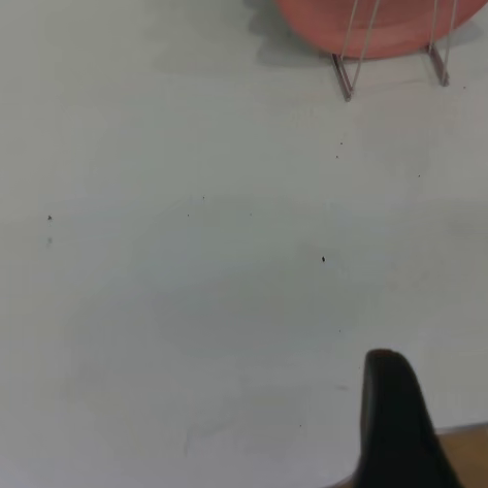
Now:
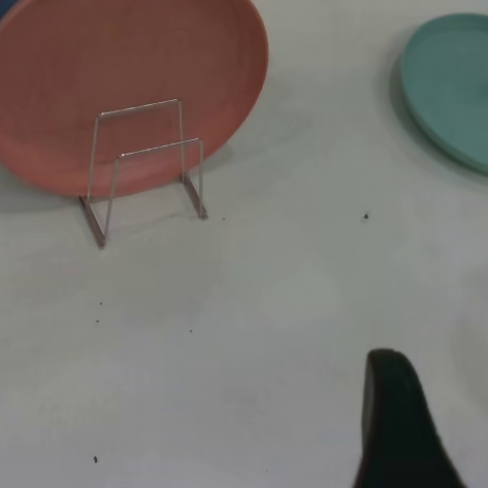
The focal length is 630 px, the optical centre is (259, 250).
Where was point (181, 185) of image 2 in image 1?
[426, 55]
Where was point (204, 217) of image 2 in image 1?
[446, 84]
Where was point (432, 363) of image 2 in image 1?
out of view
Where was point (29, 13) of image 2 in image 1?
out of view
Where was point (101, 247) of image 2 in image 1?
[347, 99]
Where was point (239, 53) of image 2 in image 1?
out of view
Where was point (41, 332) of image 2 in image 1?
[290, 159]
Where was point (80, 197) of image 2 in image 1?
[335, 55]
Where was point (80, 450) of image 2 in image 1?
[311, 251]
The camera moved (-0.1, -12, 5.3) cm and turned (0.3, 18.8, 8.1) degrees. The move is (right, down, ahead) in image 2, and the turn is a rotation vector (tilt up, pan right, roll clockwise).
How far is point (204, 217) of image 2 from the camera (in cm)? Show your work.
In image 1: (446, 84)
Lens distortion: small
Corrected for the turn = (446, 84) rotated by (-0.3, -18.8, -8.1) degrees = (211, 84)
Parallax in y = 84 − 217 = -133 px
Pixels from centre = 84 − 250 = -166 px
Depth = (focal length × move down − pixels from centre × move ahead) / parallax = (630 × (-12) − (-166) × 5.3) / (-133) = (-7560 − (-879.8)) / (-133) = -6680.2 / (-133) = 50.2 cm
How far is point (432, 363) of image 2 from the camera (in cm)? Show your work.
In image 1: out of view, so can't triangulate
Estimated depth ≈ 48.4 cm
